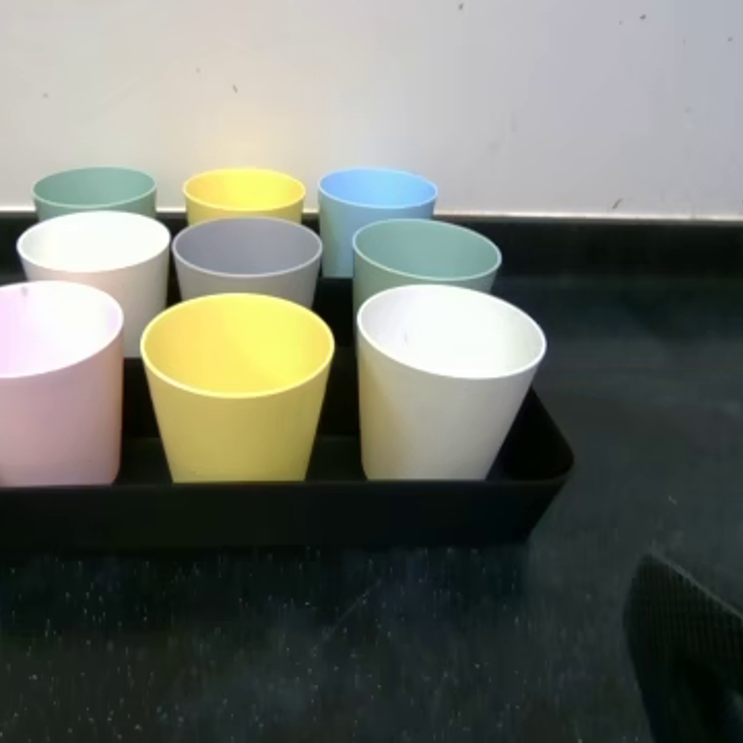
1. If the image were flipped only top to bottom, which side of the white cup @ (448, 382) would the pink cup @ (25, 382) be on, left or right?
left
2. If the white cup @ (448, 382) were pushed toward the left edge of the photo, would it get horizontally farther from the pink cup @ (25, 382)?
no
